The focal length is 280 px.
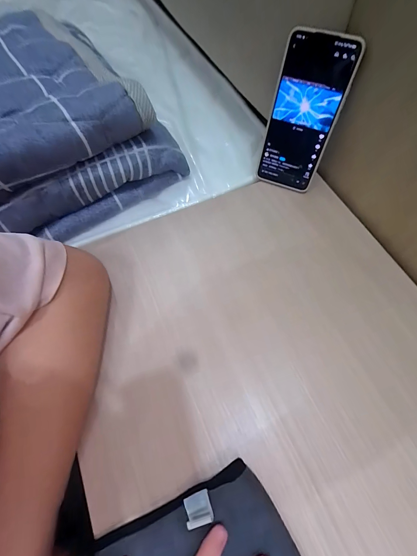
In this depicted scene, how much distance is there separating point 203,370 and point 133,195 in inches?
9.99

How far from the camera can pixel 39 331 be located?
0.791ft

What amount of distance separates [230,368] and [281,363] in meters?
0.05

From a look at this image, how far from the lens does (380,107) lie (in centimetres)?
28.9

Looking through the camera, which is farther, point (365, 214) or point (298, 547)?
point (365, 214)

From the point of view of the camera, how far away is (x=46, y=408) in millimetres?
232

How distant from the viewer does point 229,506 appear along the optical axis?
229mm

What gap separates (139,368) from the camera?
0.29m

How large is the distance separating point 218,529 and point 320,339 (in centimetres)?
19.2

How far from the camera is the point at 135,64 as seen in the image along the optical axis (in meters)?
0.53

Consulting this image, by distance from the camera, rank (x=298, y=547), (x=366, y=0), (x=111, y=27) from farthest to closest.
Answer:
(x=111, y=27), (x=366, y=0), (x=298, y=547)

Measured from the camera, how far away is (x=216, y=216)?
0.37m

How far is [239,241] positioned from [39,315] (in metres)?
0.23

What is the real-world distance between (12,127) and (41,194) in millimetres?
70

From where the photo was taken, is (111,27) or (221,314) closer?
(221,314)

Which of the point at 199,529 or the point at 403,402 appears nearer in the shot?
the point at 199,529

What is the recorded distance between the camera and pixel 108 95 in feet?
0.99

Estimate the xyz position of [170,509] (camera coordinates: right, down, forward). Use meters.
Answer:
(-0.031, 0.192, 0.232)

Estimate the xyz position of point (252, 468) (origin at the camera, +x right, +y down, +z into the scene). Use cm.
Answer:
(3.9, 16.7, 24.4)

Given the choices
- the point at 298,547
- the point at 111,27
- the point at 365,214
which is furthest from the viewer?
the point at 111,27

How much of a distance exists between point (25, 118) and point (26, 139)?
1.51 inches

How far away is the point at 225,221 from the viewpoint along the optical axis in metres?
0.36

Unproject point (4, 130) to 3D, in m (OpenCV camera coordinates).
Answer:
(-0.207, -0.150, 0.283)
